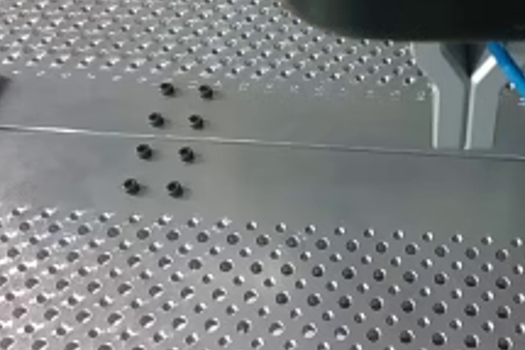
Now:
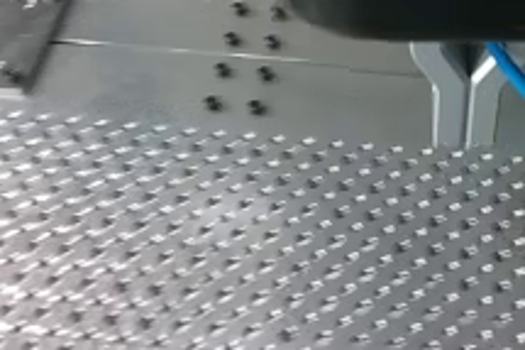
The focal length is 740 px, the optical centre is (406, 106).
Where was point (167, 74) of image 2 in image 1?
[90, 157]
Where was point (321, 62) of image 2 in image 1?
[244, 141]
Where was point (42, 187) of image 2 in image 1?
out of view
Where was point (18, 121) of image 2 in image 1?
out of view
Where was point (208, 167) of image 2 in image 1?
[124, 252]
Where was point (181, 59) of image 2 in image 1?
[106, 142]
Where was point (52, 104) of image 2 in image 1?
out of view
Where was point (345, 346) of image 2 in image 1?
out of view
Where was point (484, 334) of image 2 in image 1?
out of view
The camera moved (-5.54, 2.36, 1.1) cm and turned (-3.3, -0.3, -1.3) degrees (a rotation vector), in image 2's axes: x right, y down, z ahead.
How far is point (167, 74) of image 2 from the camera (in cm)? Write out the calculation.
Match in image 1: (90, 157)
Lens distortion: small
With the camera's turn undone = (90, 157) rotated by (3.3, 0.3, 1.3) degrees = (95, 107)
Parallax in x = 95 − 167 = -72 px
Pixels from centre = 95 − 406 = -311 px
Depth = (focal length × move right − pixels from centre × move ahead) / parallax = (740 × (-5.54) − (-311) × 1.1) / (-72) = (-4099.6 − (-342.1)) / (-72) = -3757.5 / (-72) = 52.2 cm
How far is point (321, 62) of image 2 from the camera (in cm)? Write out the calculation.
Match in image 1: (244, 141)
Lens distortion: small
With the camera's turn undone = (244, 141) rotated by (3.3, 0.3, 1.3) degrees = (248, 95)
Parallax in x = 248 − 321 = -73 px
Pixels from centre = 248 − 406 = -158 px
Depth = (focal length × move right − pixels from centre × move ahead) / parallax = (740 × (-5.54) − (-158) × 1.1) / (-73) = (-4099.6 − (-173.8)) / (-73) = -3925.8 / (-73) = 53.8 cm
